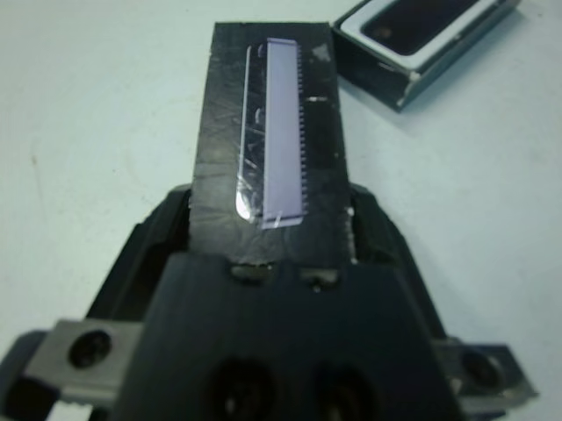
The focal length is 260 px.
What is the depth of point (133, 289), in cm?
6.6
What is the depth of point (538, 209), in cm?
10.2
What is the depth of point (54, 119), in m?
0.163
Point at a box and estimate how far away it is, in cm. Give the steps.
Position in the image: (270, 193)
Edge pixels: (198, 145), (342, 145)
Span in pixels = 342 − 198 = 144 px
True span ≈ 5.4 cm
Depth = focal length × true span ÷ span in pixels = 260 × 5.4 ÷ 144 = 9.8 cm
